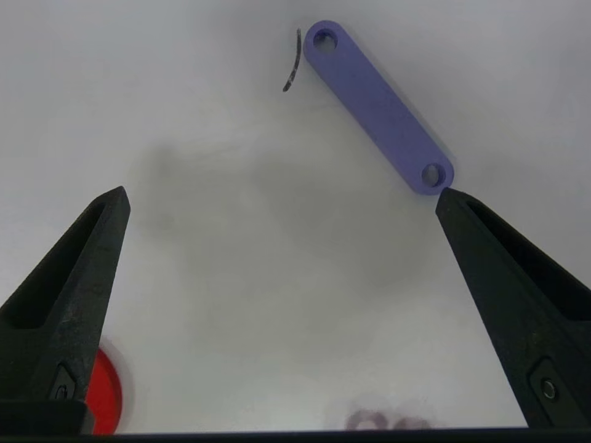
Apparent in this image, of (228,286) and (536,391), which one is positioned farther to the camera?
(228,286)

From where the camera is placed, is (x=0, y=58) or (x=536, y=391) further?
(x=0, y=58)

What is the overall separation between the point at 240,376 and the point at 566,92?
190 mm

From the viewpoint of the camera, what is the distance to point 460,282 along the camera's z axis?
0.603 ft

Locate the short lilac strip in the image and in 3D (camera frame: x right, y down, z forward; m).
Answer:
(377, 107), at (0.033, -0.046, 0.165)

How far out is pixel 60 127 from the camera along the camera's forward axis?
0.166 metres

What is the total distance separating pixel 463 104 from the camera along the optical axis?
0.179 meters

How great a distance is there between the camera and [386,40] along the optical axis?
6.88 inches

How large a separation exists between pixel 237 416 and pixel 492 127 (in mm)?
172

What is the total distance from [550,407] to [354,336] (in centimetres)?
10.5

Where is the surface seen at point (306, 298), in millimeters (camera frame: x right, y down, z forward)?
(4, 34, 179)

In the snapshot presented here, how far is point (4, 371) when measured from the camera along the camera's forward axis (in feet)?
0.204

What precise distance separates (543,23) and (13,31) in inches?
9.12

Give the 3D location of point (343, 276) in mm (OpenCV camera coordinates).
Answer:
(21, 24, 180)

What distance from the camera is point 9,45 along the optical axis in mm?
162

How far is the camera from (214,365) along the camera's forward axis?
0.178 m

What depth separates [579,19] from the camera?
0.181 m

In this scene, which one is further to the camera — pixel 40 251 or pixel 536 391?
pixel 40 251
